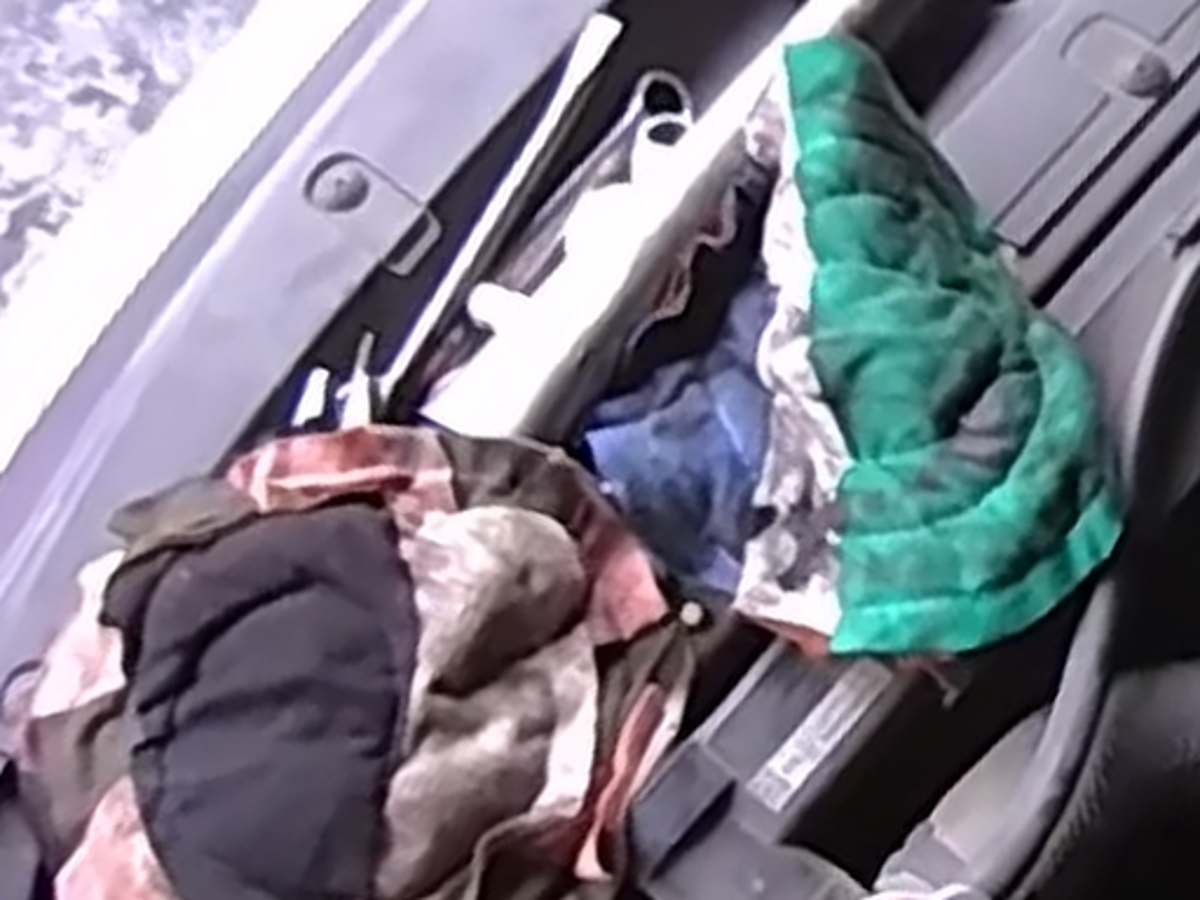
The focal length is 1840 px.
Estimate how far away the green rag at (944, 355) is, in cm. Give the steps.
Endpoints: (877, 54), (829, 652)
True span ≈ 16.8 cm
Apparent span = √((877 - 829)² + (652 - 54)²) = 600 px
Distance from the camera = focal length × true span / apparent span = 1840 × 16.8 / 600 = 51.5 cm
